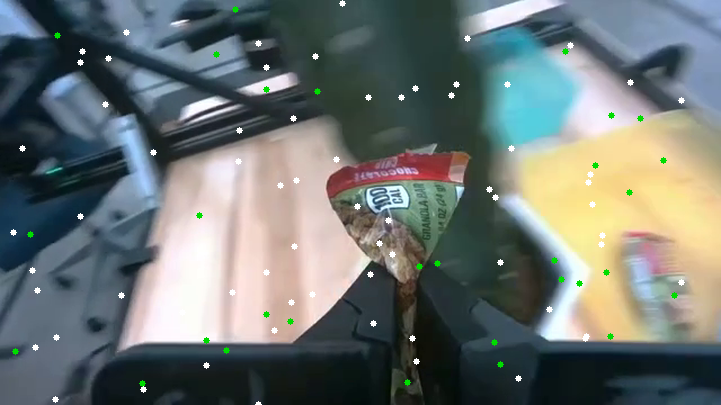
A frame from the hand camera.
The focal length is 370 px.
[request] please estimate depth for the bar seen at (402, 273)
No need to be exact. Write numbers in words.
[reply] eighty-nine millimetres
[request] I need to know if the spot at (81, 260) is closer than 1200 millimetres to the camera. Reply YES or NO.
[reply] NO
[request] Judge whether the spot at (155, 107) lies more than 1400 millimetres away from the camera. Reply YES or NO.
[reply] NO
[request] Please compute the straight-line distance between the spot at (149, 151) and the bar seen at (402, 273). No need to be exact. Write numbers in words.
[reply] six hundred thirty-five millimetres
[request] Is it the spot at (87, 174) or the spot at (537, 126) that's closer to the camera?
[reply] the spot at (537, 126)
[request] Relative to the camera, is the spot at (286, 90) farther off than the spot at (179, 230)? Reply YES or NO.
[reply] YES
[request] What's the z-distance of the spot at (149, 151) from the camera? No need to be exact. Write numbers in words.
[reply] six hundred one millimetres
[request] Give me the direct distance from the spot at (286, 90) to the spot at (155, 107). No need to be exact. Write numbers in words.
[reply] two hundred twenty-six millimetres
